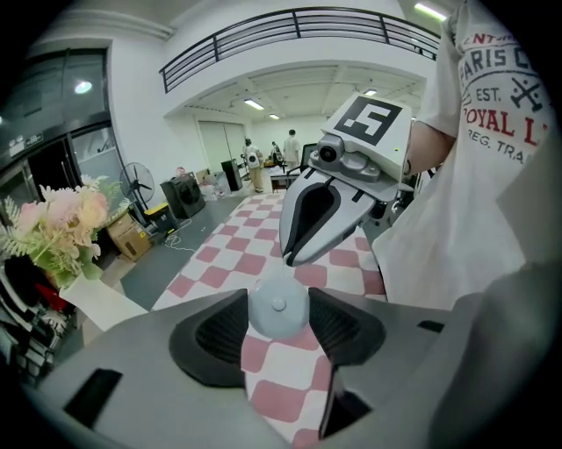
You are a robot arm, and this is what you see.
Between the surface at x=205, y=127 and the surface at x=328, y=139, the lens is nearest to the surface at x=328, y=139.
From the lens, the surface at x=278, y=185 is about 2.67m away.
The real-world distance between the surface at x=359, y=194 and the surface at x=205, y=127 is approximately 5.16m.
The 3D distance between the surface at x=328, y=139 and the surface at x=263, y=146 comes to 7.34m.
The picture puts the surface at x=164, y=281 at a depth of 1.21m.
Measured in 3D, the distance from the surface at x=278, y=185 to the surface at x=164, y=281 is 2.49m.
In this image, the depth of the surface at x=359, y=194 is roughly 0.11m.
